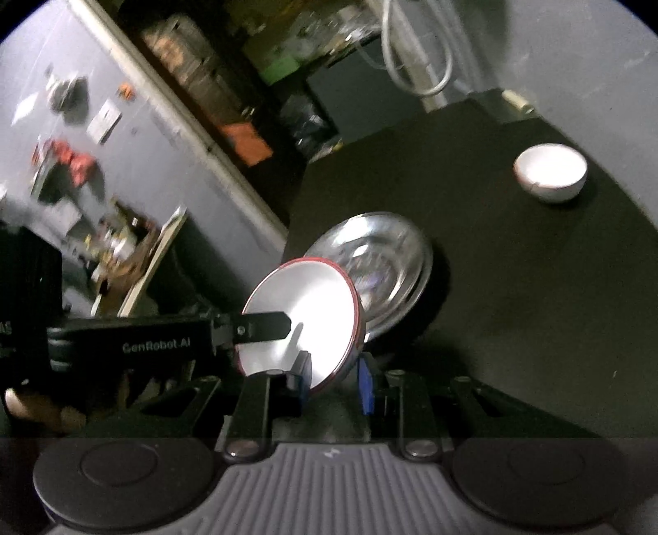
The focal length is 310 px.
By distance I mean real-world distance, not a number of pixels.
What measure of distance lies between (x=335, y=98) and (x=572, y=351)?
122.0cm

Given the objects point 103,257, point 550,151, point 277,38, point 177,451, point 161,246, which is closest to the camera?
point 177,451

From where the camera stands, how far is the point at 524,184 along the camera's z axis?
0.851ft

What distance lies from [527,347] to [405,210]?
24.1 cm

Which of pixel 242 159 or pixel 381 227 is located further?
pixel 242 159

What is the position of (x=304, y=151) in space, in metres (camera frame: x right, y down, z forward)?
(-0.177, -0.799, 1.692)

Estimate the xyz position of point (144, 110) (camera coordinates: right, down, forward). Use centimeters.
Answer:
(-62.6, -57.8, 74.5)

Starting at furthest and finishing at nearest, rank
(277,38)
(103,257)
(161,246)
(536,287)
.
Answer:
(277,38) > (103,257) > (161,246) > (536,287)

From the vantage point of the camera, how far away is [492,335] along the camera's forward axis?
224mm

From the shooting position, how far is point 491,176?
33.8cm

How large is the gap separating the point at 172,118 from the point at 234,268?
68.5cm

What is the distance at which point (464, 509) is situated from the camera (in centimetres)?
3.6

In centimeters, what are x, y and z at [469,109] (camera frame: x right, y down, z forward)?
(26.0, -33.9, 47.5)

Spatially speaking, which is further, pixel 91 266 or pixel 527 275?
pixel 91 266

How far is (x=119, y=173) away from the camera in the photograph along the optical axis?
91.0cm

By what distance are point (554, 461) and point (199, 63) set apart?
187.5 centimetres

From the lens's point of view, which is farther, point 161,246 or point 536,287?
point 161,246

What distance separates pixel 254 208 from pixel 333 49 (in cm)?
81.5

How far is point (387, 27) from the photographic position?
0.501 metres

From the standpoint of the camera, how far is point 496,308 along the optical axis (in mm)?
236

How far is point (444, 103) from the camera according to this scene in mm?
726

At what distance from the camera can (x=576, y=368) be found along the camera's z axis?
0.167 meters

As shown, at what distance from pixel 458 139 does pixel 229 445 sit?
1.684 ft
